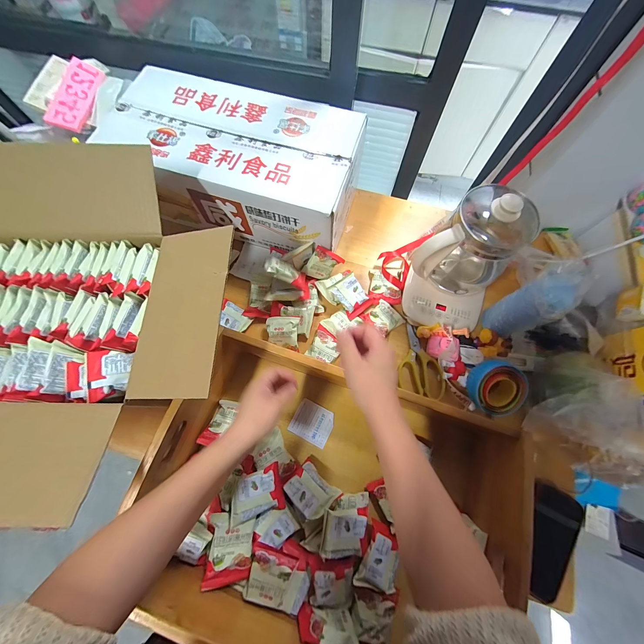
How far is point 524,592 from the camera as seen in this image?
325 mm

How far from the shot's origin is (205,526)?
43.8 cm

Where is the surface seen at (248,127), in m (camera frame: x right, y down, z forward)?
(-0.146, -0.385, 0.544)

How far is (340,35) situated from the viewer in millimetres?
490

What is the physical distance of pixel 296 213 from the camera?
1.663 ft

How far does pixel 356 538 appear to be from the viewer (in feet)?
1.387

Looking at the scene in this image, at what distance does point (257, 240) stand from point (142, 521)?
533mm

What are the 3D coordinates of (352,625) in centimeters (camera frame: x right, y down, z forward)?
(4.5, 44.8, 40.6)

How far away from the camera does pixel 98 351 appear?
405mm

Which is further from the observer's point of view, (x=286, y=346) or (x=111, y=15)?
(x=111, y=15)

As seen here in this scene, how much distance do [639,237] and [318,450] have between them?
70.7 cm

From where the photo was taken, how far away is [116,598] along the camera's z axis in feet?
0.801

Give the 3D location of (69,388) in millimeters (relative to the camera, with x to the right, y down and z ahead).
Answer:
(-362, 96, 394)

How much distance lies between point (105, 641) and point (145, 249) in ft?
1.519

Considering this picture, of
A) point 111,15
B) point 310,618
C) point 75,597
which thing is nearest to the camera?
point 75,597

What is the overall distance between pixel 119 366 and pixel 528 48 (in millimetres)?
1545

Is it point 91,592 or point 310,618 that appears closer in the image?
point 91,592

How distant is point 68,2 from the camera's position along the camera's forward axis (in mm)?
1411

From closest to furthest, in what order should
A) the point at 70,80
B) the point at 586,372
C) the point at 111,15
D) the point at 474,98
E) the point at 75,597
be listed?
the point at 75,597
the point at 586,372
the point at 70,80
the point at 474,98
the point at 111,15

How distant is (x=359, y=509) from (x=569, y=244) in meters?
0.734

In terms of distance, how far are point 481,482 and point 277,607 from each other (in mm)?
365

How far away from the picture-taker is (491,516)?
40.3 centimetres

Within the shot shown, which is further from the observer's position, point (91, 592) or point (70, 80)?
point (70, 80)
